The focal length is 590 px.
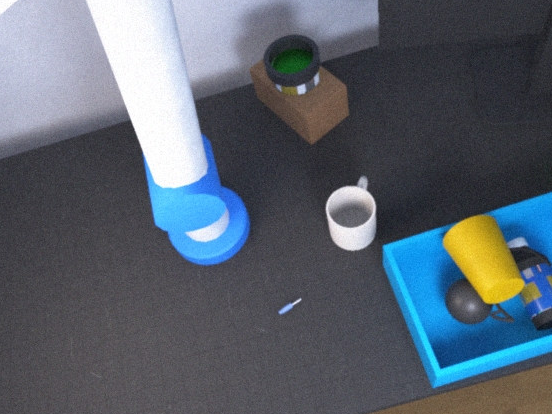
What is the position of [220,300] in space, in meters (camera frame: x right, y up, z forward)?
(-0.091, -0.153, 0.957)

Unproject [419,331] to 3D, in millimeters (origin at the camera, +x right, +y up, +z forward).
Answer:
(197, -171, 811)

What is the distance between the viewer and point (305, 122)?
3.320 ft

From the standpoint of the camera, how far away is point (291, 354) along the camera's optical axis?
899 mm

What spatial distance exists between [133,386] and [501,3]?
2.660 feet

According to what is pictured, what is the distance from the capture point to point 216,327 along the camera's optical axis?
93.7 cm

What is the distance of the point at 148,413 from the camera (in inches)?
35.08

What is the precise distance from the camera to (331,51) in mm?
1274

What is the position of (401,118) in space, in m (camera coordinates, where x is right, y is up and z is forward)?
(0.227, 0.160, 1.064)

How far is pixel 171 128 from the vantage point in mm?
701

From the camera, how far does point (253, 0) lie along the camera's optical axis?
1103 mm

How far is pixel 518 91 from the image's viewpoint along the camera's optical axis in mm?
1039

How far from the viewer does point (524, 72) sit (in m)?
1.06
